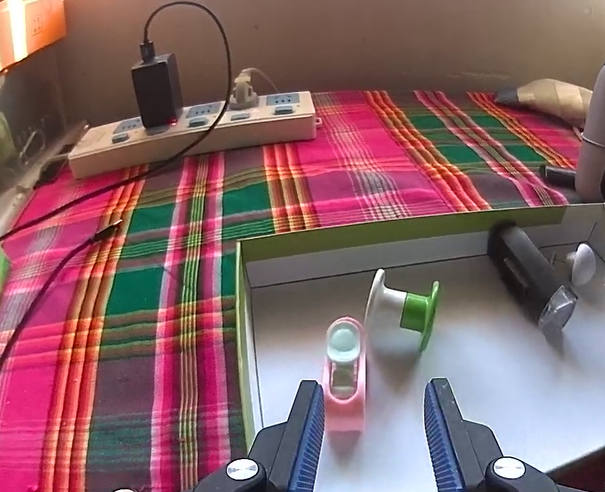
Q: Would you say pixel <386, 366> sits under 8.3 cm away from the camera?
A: no
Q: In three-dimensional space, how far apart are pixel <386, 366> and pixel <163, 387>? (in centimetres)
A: 11 cm
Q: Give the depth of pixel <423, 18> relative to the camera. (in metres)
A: 0.48 m
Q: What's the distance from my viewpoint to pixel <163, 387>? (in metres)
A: 0.19 m
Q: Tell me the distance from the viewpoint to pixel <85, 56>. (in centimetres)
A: 47 cm
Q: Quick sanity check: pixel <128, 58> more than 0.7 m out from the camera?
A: no
